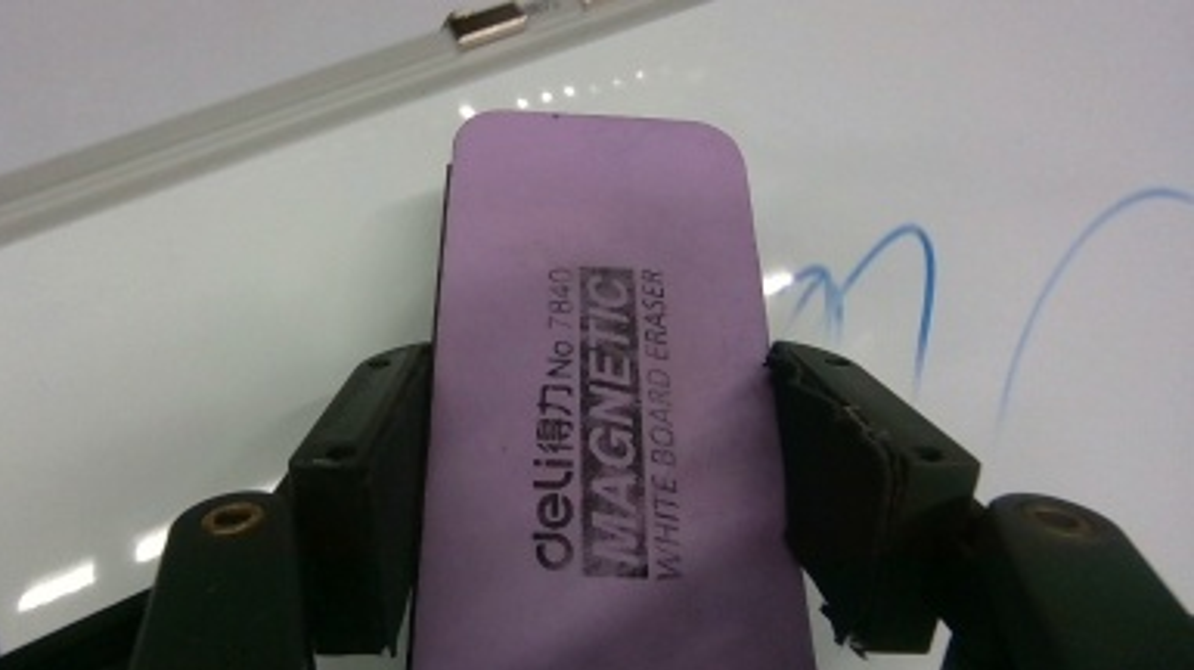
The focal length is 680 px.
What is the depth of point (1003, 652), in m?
0.06
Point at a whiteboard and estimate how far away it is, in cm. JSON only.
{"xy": [119, 355], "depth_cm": 13.2}
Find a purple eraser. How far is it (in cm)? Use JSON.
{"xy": [612, 628], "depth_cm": 7.7}
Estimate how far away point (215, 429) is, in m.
0.13
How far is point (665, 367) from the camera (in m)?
0.09
